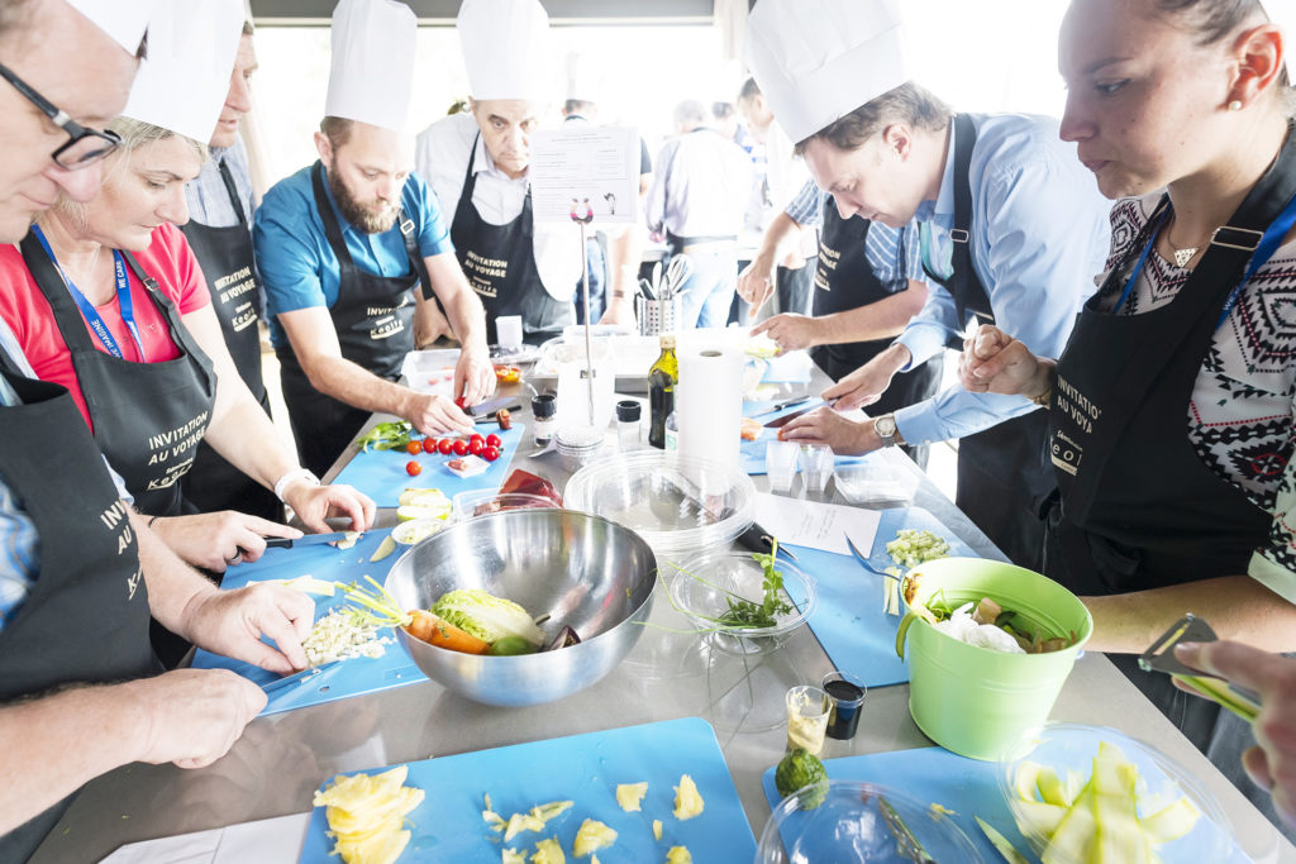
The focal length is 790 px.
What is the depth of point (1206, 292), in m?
0.975
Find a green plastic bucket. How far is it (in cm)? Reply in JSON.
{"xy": [982, 676], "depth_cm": 79.8}
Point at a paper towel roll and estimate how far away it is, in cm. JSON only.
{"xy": [710, 404], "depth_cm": 128.9}
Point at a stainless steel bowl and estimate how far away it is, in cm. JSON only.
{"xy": [539, 582], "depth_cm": 105.8}
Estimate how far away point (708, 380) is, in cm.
126.7
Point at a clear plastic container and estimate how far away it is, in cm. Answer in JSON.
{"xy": [666, 499], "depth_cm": 130.6}
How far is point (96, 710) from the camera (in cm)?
78.1
